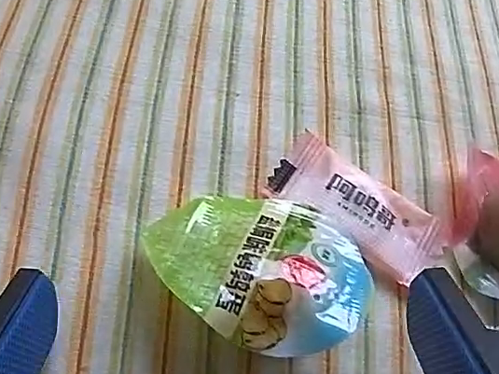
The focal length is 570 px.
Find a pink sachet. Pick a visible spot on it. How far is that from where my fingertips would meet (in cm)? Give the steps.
Where the fingertips would meet: at (230, 274), depth ≈ 13.1 cm
Pink sachet: at (395, 235), depth ≈ 13.6 cm
Ahead = object depth − fingertip depth = 13.6 − 13.1 = 0.5 cm
Right of the fingertips ≈ 4.1 cm
Down from the fingertips ≈ -0.7 cm
Total distance = √(ahead² + right² + down²) = √(0.5² + 4.1² + (-0.7)²) = 4.2 cm
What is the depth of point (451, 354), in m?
0.088
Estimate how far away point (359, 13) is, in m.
0.178
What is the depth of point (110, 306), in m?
0.120
